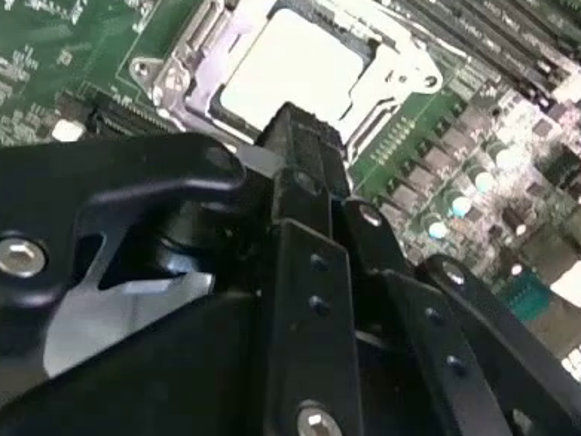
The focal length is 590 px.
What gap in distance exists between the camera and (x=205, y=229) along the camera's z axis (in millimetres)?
111

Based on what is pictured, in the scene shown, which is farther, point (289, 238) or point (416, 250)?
point (416, 250)

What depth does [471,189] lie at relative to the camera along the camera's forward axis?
0.847 feet

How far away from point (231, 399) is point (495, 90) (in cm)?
20.0

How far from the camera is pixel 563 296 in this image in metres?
0.260

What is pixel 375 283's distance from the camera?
0.106 m

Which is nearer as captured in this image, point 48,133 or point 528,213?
point 48,133

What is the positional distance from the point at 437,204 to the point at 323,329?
7.56 inches

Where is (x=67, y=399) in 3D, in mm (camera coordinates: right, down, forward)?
(-23, 19, 62)

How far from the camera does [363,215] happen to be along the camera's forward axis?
129 millimetres

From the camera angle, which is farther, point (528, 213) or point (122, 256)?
point (528, 213)

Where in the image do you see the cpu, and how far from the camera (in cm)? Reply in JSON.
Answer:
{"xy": [293, 64], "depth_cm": 21.3}

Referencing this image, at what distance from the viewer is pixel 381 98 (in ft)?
0.752

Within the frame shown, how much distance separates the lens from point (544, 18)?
0.219m

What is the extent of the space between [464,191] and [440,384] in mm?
188

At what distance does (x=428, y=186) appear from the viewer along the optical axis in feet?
0.842

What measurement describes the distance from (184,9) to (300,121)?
83 millimetres

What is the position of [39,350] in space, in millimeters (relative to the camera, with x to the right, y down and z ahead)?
(-31, 17, 73)
